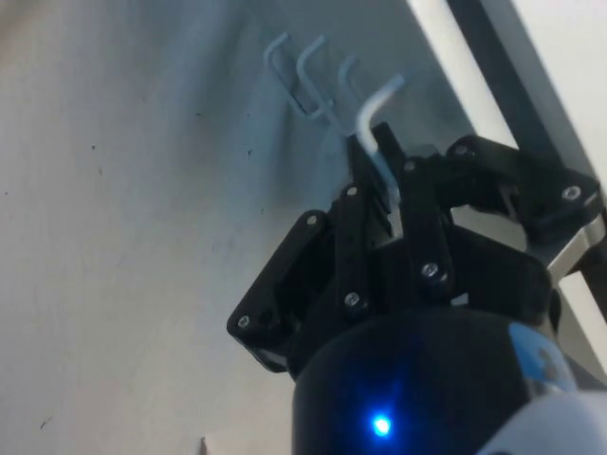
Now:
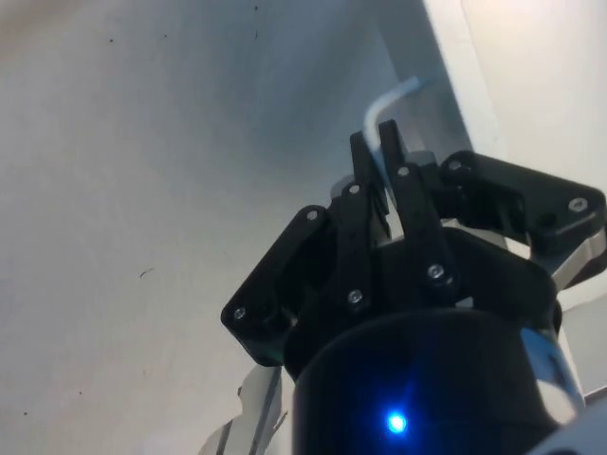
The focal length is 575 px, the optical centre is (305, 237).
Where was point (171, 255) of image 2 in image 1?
[67, 400]
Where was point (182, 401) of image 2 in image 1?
out of view
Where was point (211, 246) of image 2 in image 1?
[107, 381]
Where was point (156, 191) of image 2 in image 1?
[35, 341]
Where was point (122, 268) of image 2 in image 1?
[19, 425]
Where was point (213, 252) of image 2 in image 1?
[112, 386]
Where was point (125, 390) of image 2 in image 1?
out of view
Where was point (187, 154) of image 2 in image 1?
[58, 298]
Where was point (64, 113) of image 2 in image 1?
out of view
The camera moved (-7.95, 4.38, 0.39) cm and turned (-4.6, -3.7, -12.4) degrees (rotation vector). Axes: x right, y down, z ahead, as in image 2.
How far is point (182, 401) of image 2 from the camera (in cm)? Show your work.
Same point in image 1: out of view, so can't triangulate
Depth ~ 65.7 cm
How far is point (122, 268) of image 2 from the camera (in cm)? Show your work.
Same point in image 1: (19, 425)
Lens distortion: small
Without the rotation = (19, 425) rotated by (4.6, 3.7, 12.4) degrees = (42, 312)
Disparity in x = 42 - 122 = -80 px
Pixels from centre = 42 - 305 = -263 px
Depth = (focal length * move right - pixels from centre * move ahead) / disparity = (575 * (-7.95) - (-263) * 0.39) / (-80) = (-4571.25 - (-102.57)) / (-80) = -4468.68 / (-80) = 55.9 cm
